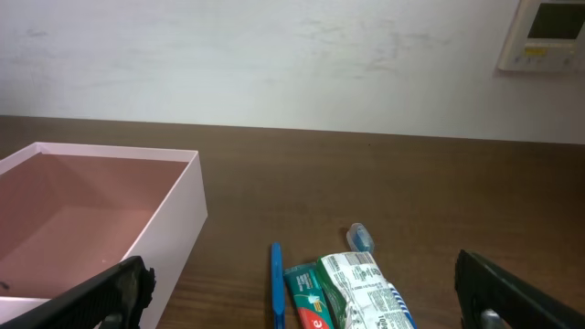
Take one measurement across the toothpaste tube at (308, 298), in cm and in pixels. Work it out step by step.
Physical span ≈ 2.5 cm
Opposite edges: (295, 303), (322, 295)
Span in pixels = √((322 − 295)² + (303 − 295)²) = 28 px
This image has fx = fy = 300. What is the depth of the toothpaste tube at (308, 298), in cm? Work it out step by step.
Depth = focal length × physical span ÷ span in pixels = 300 × 2.5 ÷ 28 = 26.8 cm
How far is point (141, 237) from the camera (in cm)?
21.7
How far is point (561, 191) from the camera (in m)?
0.44
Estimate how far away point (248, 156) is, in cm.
51.8
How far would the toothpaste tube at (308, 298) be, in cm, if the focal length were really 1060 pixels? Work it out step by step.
Depth = focal length × physical span ÷ span in pixels = 1060 × 2.5 ÷ 28 = 94.6 cm
